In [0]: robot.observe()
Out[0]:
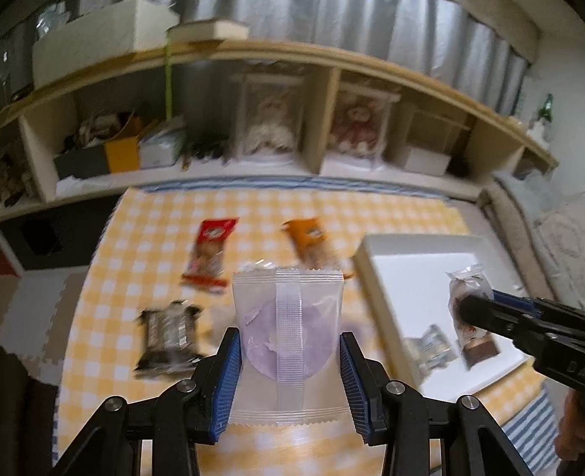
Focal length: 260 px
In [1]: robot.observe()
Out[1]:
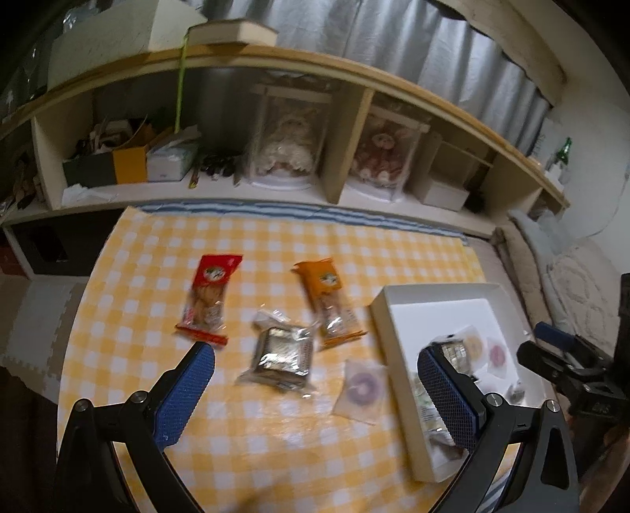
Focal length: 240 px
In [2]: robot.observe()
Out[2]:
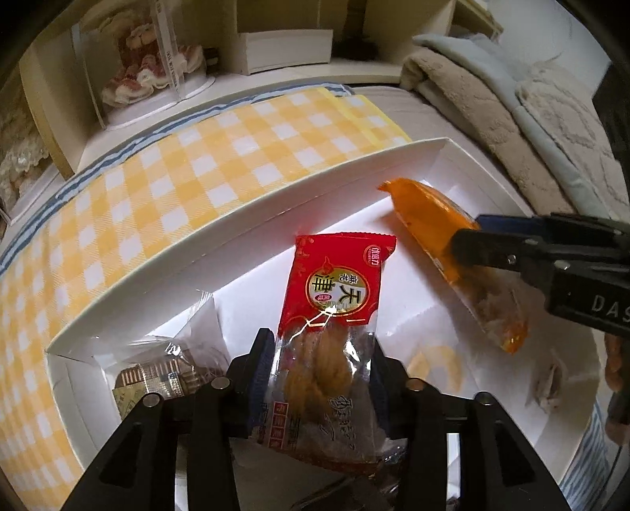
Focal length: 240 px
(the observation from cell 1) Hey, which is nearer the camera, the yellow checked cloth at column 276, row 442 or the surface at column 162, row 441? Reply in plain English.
Closer: the surface at column 162, row 441
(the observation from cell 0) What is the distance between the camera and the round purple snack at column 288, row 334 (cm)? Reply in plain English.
It's about 12.5 cm away.
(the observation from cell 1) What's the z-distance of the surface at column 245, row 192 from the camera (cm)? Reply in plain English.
The depth is 47.5 cm.
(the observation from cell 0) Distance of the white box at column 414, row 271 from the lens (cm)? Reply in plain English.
Roughly 44.2 cm from the viewpoint.
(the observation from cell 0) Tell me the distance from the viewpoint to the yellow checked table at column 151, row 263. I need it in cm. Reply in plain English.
The camera is 36.3 cm from the yellow checked table at column 151, row 263.
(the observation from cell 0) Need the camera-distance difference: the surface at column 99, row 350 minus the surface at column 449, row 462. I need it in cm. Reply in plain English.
by 20.2 cm
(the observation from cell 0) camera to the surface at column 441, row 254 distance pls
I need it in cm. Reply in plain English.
About 48.5 cm from the camera.
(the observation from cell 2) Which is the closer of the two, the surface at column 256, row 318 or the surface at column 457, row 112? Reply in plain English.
The nearer one is the surface at column 256, row 318.
